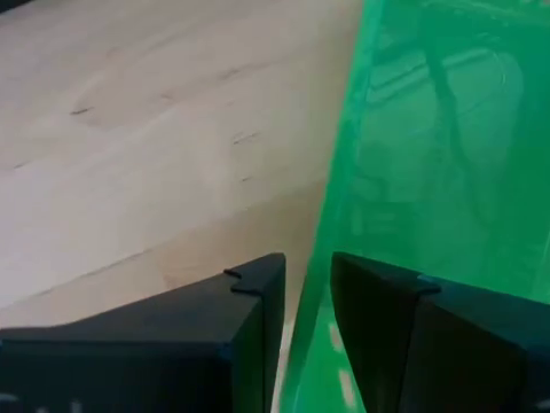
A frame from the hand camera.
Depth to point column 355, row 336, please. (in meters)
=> 0.086m
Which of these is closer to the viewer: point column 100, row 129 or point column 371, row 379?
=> point column 371, row 379
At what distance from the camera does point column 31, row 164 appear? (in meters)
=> 0.131m
